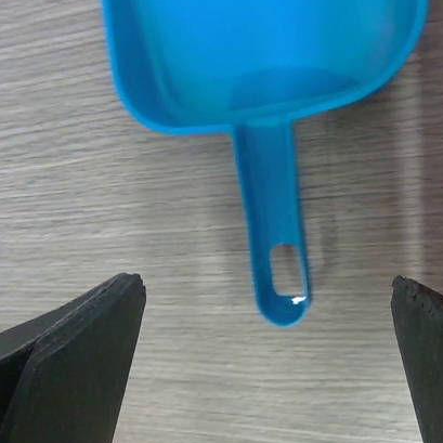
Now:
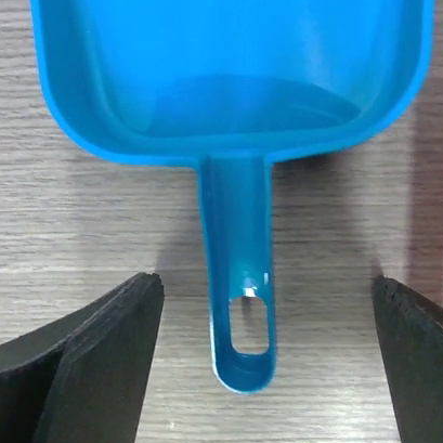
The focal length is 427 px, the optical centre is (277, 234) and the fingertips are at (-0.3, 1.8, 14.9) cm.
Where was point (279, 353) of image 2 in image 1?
[320, 299]
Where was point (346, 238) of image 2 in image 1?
[375, 191]
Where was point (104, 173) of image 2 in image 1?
[168, 150]
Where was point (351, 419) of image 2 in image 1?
[391, 362]
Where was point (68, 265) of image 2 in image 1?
[144, 229]
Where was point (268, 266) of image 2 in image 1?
[298, 220]
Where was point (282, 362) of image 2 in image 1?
[323, 307]
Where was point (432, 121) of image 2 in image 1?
out of view
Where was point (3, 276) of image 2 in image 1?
[97, 240]
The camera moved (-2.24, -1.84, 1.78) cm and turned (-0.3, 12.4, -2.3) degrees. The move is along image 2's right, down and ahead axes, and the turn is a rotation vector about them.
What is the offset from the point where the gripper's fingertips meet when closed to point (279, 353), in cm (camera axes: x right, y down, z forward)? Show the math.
Same point in image 1: (320, 299)
Lens distortion: small
With the camera's turn undone = (320, 299) rotated by (0.3, -12.4, 2.3) degrees = (225, 297)
Shift in y = 297 - 353 = -56 px
Pixels from centre = 297 - 234 = 63 px
Depth = (focal length · move down - pixels from centre · move ahead) / shift = (427 · (-1.84) - 63 · 1.78) / (-56) = (-785.68 - 112.14) / (-56) = -897.82 / (-56) = 16.0 cm
Right of the camera = (x - centre x) · depth / focal length = (279 - 277) · 16.0 / 427 = 0.1 cm
Down from the camera = (y - centre y) · depth / focal length = (353 - 234) · 16.0 / 427 = 4.5 cm
Offset = (right, down, depth) - fingertips = (0.1, 4.5, 16.0) - (-0.3, 1.8, 14.9) = (0.4, 2.7, 1.1) cm
Between the fingers? no
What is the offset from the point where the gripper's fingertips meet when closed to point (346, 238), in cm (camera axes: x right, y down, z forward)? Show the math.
Same point in image 1: (375, 191)
Lens distortion: small
With the camera's turn undone = (375, 191) rotated by (0.3, -12.4, 2.3) degrees = (283, 192)
Shift in x = 283 - 346 = -63 px
Pixels from centre = 283 - 277 = 6 px
Depth = (focal length · move right - pixels from centre · move ahead) / shift = (427 · (-2.24) - 6 · 1.78) / (-63) = (-956.48 - 10.68) / (-63) = -967.16 / (-63) = 15.4 cm
Right of the camera = (x - centre x) · depth / focal length = (346 - 277) · 15.4 / 427 = 2.5 cm
Down from the camera = (y - centre y) · depth / focal length = (238 - 234) · 15.4 / 427 = 0.1 cm
Offset = (right, down, depth) - fingertips = (2.5, 0.1, 15.4) - (-0.3, 1.8, 14.9) = (2.8, -1.7, 0.5) cm
Between the fingers? maybe
